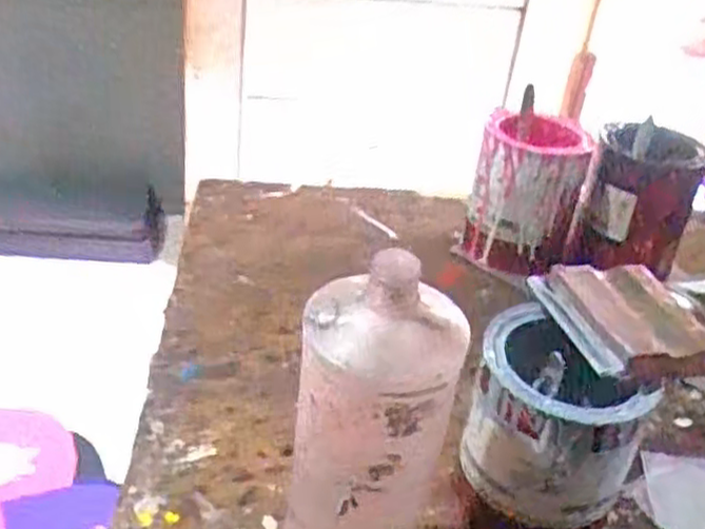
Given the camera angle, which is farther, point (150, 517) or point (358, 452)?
point (150, 517)

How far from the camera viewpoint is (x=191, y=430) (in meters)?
0.599

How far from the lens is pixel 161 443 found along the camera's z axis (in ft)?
1.928

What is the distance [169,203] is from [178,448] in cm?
157.3

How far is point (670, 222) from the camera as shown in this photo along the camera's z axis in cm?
82.5

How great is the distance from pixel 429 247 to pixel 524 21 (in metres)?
1.091

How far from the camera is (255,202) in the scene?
91.7 centimetres

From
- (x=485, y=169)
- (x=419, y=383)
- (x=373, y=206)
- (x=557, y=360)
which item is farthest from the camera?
(x=373, y=206)

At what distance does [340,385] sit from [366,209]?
1.818ft

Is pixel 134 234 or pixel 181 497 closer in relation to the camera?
pixel 181 497

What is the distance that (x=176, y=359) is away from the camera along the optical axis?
66.8cm

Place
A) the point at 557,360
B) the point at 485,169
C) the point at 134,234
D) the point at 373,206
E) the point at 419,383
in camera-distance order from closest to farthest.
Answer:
1. the point at 419,383
2. the point at 557,360
3. the point at 485,169
4. the point at 373,206
5. the point at 134,234

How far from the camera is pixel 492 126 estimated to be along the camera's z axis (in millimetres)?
816

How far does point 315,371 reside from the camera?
1.270 feet

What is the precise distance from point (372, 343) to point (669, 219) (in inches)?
21.85

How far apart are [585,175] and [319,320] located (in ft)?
1.598

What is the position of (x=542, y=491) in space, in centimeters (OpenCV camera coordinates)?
(11.8, 14.1, 49.4)

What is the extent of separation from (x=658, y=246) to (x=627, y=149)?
0.355 feet

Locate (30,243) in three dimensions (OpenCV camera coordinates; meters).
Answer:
(-0.777, -0.050, 1.958)

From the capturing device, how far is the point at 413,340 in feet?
1.232

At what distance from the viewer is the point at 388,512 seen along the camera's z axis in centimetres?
42.0

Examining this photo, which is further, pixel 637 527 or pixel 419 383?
pixel 637 527

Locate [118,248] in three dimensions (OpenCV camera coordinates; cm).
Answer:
(-54.3, -3.8, 187.9)
